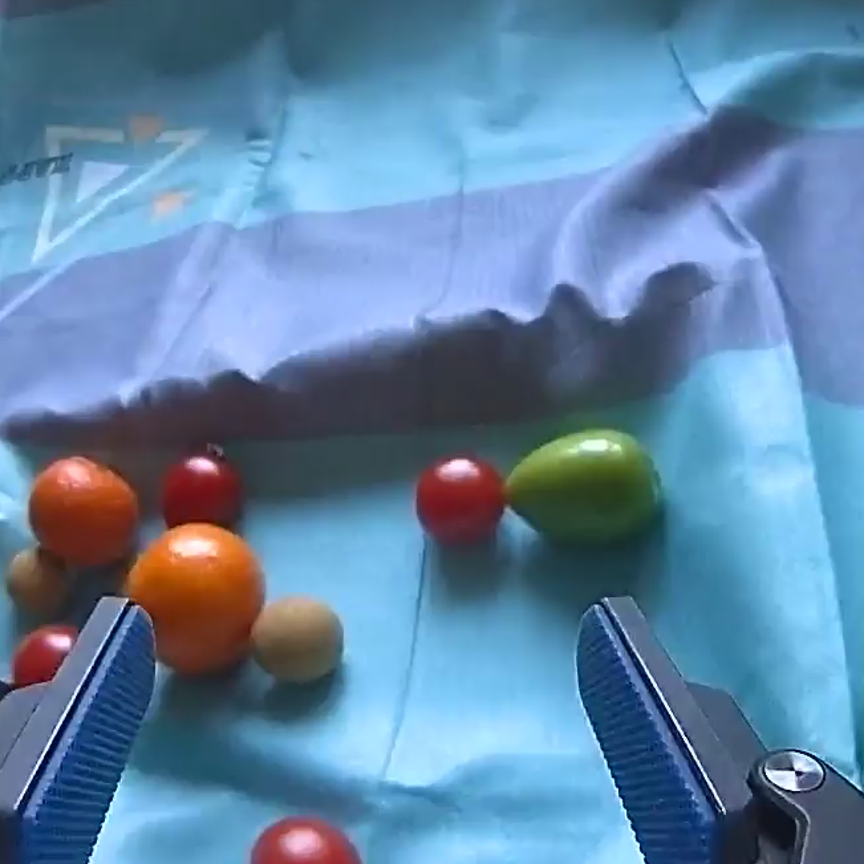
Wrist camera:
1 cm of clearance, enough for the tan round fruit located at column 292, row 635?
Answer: no
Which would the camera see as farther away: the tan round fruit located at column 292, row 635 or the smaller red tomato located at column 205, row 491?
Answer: For the tan round fruit located at column 292, row 635 versus the smaller red tomato located at column 205, row 491, the deeper object is the smaller red tomato.
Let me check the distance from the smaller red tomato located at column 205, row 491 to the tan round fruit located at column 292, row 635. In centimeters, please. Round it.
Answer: The estimated distance from the tan round fruit located at column 292, row 635 to the smaller red tomato located at column 205, row 491 is 7 cm.
